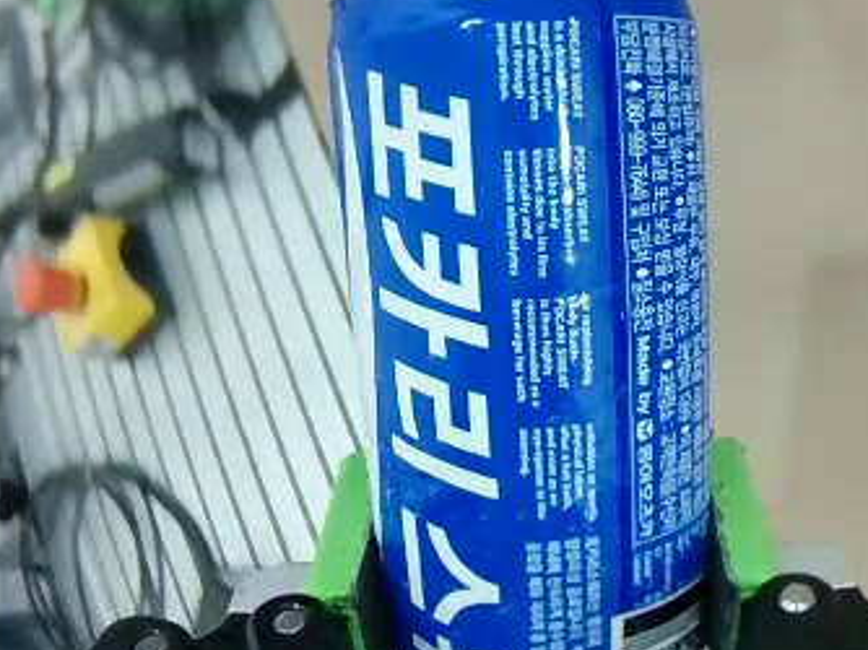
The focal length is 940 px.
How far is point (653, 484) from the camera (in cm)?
10.7
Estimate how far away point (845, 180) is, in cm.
29.1
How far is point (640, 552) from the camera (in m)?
0.107
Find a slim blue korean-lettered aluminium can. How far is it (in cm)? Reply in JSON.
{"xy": [515, 84], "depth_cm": 9.7}
